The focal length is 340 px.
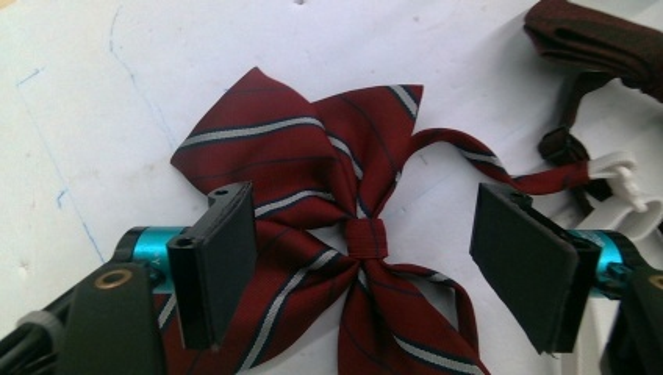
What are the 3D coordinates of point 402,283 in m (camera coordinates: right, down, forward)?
(0.026, 0.035, 0.125)

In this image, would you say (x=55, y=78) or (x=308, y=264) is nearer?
(x=308, y=264)

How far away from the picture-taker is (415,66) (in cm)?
16.0

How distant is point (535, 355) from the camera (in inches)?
5.23

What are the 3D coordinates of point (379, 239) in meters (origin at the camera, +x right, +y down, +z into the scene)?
(0.018, 0.020, 0.130)

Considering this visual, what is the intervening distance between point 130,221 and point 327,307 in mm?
99

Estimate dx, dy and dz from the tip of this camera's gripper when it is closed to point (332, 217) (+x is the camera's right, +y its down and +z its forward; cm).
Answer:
(-0.9, 0.5, 2.2)

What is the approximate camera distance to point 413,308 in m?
0.121

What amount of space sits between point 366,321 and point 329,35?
0.132 meters

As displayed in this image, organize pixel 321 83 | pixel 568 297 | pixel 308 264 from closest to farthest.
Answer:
pixel 568 297 < pixel 308 264 < pixel 321 83

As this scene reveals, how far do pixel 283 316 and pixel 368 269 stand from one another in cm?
3.8

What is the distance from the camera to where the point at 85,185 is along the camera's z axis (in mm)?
161

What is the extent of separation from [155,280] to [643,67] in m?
0.174

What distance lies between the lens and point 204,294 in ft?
0.228

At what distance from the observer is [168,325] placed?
0.411ft

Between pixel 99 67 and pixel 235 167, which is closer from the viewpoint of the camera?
pixel 235 167

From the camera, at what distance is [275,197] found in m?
0.141

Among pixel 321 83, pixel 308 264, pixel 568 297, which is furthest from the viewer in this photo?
pixel 321 83

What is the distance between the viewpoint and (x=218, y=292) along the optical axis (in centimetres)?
7.5

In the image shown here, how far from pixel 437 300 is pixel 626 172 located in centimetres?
8.2

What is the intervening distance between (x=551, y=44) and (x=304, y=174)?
0.340 ft

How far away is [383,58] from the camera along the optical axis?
0.531 feet

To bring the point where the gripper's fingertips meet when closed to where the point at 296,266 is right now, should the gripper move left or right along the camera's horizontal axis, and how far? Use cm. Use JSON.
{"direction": "left", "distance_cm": 2.4}

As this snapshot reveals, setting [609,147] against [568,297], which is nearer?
[568,297]

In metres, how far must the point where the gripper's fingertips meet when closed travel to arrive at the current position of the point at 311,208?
0.029

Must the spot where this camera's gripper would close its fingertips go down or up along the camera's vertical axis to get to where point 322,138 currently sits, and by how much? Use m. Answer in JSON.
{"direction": "up", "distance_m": 0.028}

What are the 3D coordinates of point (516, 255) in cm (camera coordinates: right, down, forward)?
(4.4, 1.6, 8.1)
